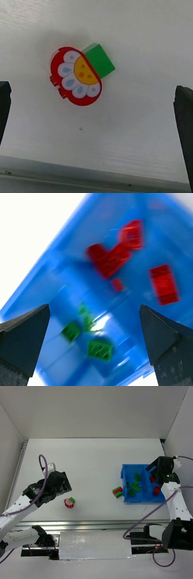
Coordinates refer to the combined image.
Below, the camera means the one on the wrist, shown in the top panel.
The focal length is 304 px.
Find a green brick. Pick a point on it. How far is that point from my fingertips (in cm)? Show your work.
Where the fingertips would meet: pixel (90, 91), depth ~ 14.9 cm
Green brick: pixel (100, 60), depth ~ 30.9 cm
Ahead = object depth - fingertip depth = 30.9 - 14.9 = 16.0 cm
Right of the fingertips ~ 0.3 cm
Down from the fingertips ~ -1.4 cm
Distance = sqrt(ahead**2 + right**2 + down**2) = sqrt(16.0**2 + 0.3**2 + (-1.4)**2) = 16.1 cm
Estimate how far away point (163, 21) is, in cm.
35.2
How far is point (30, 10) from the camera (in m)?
0.320
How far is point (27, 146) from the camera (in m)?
0.333
